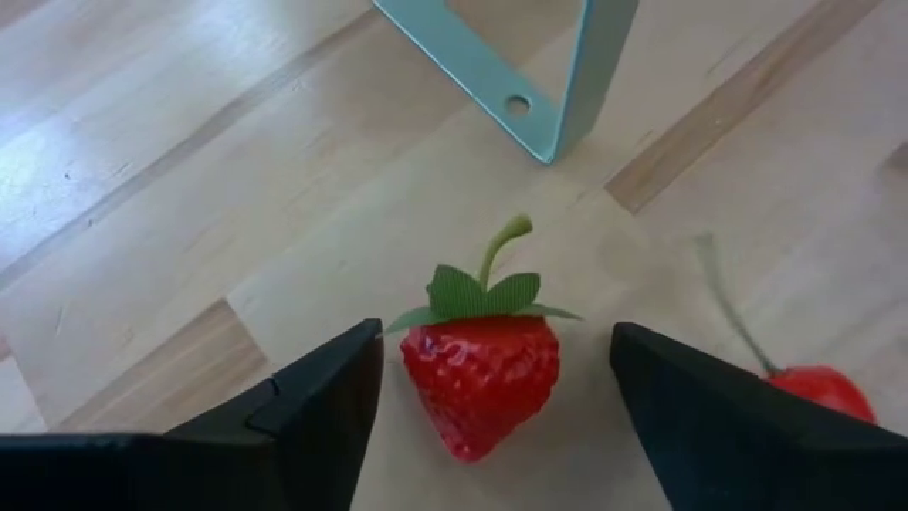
Query: How far do the fingertips need to slide left or right to match up with the strawberry?
Result: Left: 0.6 centimeters.
